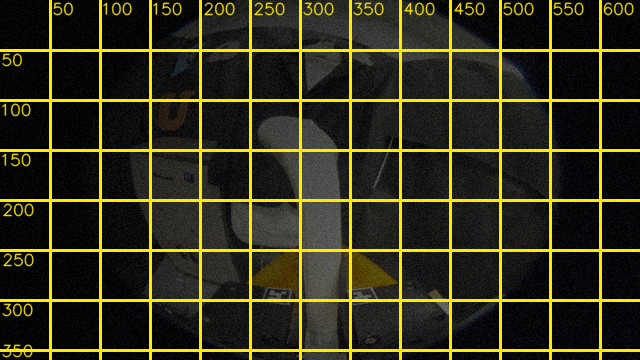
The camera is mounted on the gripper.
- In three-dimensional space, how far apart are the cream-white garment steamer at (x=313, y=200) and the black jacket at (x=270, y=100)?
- ~37.6 centimeters
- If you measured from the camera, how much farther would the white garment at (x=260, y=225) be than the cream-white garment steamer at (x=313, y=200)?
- My estimate is 32.7 centimeters.
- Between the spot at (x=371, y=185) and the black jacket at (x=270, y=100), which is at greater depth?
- The farther one is the spot at (x=371, y=185).
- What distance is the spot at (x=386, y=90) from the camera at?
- Somewhere near 84.7 centimeters.
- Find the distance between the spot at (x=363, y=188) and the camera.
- Close to 103.5 centimeters.
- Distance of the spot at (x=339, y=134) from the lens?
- Around 43.1 centimeters.
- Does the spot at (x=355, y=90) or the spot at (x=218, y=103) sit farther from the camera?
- Probably the spot at (x=218, y=103).
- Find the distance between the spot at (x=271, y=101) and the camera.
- I'd estimate 35.7 centimeters.
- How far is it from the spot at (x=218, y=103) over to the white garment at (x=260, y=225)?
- Around 78.6 centimeters, point to point.
